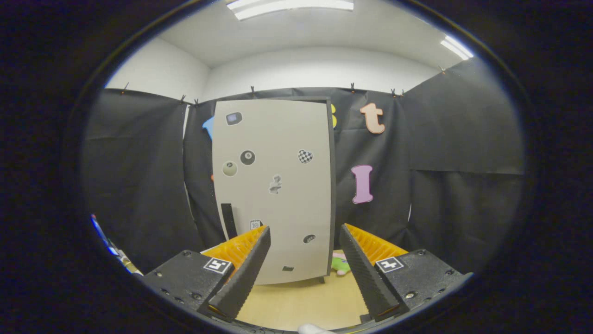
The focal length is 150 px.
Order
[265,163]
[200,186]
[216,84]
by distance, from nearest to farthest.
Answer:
1. [265,163]
2. [200,186]
3. [216,84]

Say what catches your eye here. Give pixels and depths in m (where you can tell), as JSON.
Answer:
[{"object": "tall pale-grey shoe cabinet", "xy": [273, 186], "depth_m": 0.415}, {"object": "light wooden floor", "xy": [300, 301]}, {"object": "dark vertical handle strip", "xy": [229, 221]}]

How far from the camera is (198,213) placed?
36.91 inches

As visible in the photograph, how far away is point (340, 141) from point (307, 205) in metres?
0.70

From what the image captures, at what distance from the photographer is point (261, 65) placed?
108.1 cm

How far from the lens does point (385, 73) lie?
912mm

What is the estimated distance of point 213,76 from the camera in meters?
1.11

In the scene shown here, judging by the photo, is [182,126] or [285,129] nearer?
[285,129]

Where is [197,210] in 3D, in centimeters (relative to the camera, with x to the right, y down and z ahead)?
(-82.8, 38.5, 93.7)

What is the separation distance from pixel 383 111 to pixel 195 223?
183.5cm

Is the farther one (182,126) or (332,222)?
(182,126)

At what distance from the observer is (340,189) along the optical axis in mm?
1007

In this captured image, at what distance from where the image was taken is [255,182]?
401mm

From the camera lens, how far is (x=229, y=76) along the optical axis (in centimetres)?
111.0

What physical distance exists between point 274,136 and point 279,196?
0.20 meters

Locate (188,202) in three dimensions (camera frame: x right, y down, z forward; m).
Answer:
(-0.909, 0.306, 0.919)

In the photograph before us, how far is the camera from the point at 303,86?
1.02 meters

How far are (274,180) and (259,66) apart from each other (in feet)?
4.65
